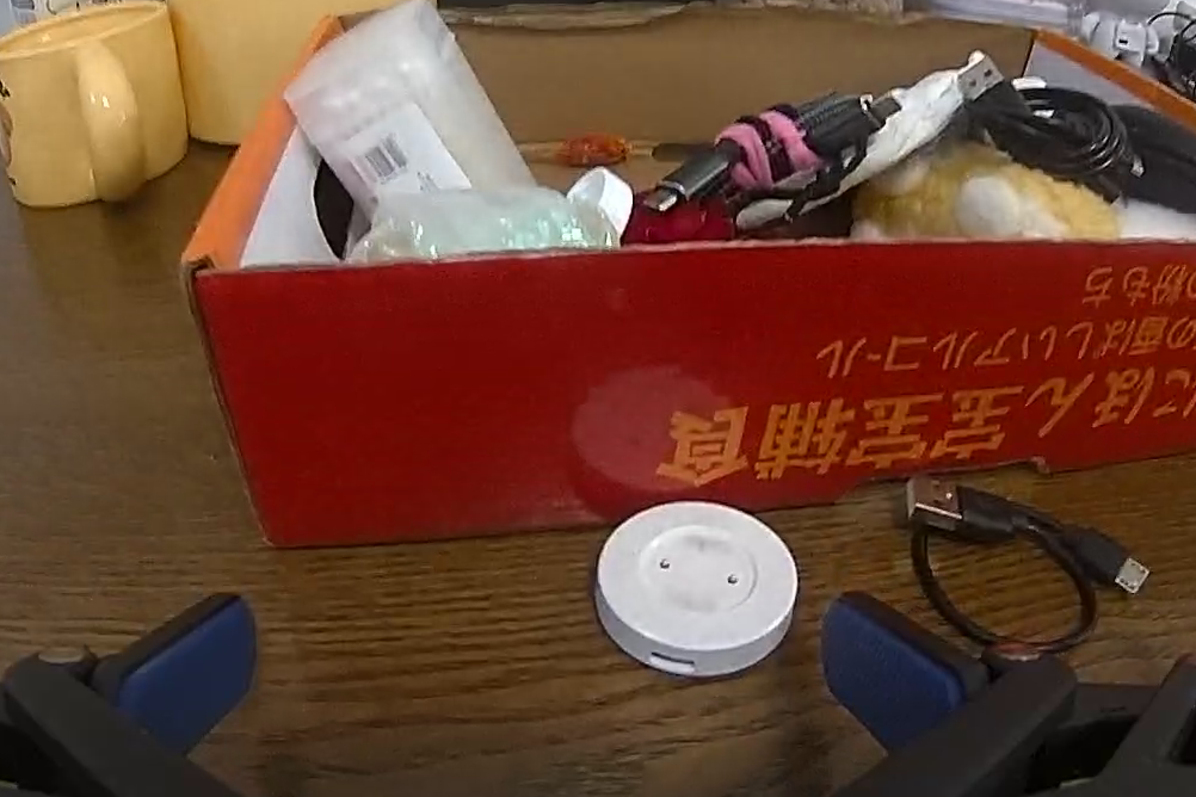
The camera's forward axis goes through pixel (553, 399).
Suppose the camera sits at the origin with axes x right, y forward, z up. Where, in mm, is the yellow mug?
(-184, 314, 119)

